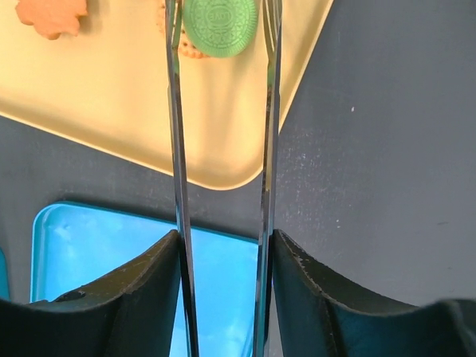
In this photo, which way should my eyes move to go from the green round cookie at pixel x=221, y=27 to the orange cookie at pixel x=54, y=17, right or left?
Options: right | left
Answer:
left
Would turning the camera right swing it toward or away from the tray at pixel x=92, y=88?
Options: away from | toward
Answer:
away from
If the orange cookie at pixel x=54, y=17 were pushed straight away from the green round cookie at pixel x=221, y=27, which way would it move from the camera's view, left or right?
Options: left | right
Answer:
left
